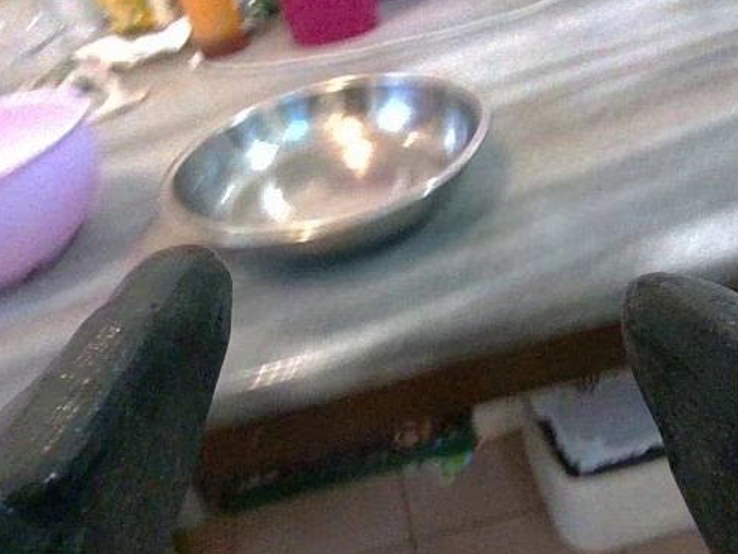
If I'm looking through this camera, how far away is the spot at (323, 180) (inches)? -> 11.5 inches or so.
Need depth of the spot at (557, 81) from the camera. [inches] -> It's roughly 13.0 inches from the lens.
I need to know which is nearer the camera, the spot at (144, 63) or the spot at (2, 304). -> The spot at (2, 304), I think.
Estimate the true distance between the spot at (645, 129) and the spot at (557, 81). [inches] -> They're about 3.0 inches apart.
